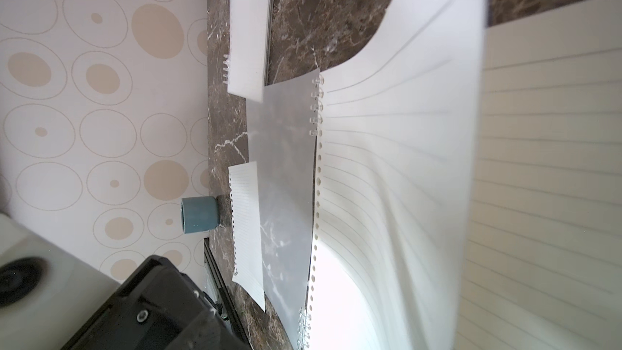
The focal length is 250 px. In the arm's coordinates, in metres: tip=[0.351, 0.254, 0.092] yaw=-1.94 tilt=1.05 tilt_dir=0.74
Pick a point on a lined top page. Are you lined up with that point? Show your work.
Lined top page: at (559, 318)
Spot straight below the gripper: (428, 275)
Error right in the image ≈ 0.052 m
Error up in the image ≈ 0.003 m
Image right, in the arm's axes = (cos(yaw), sin(yaw)) = (cos(-1.94), sin(-1.94)) = (-0.361, -0.933)
Image up, in the arm's axes = (-sin(yaw), cos(yaw)) = (0.933, -0.361)
Move = error right * image right + error up * image up = 0.052 * (-0.361, -0.933) + 0.003 * (0.933, -0.361) = (-0.016, -0.050) m
New position = tip + move = (0.351, 0.254) + (-0.016, -0.050) = (0.335, 0.204) m
Length of the move = sqrt((-0.016)^2 + (-0.050)^2) = 0.052 m
Lined up (within 0.02 m)? 0.052 >= 0.02, so no
